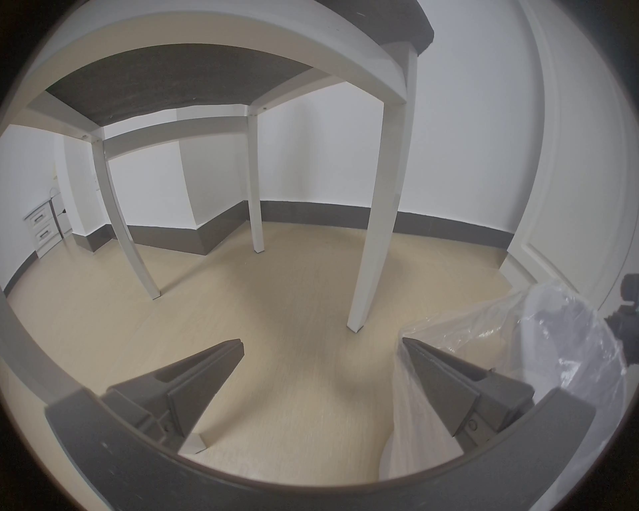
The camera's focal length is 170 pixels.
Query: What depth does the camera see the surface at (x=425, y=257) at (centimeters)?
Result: I'd say 53.9cm.
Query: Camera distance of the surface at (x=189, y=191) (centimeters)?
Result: It's roughly 39.8cm from the lens.
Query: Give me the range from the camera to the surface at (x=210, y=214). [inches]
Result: 19.8in, roughly.
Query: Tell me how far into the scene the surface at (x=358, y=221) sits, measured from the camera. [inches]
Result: Somewhere near 26.6in.
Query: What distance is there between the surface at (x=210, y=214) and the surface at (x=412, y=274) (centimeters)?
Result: About 66.1cm.
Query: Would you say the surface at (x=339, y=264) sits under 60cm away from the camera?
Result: Yes
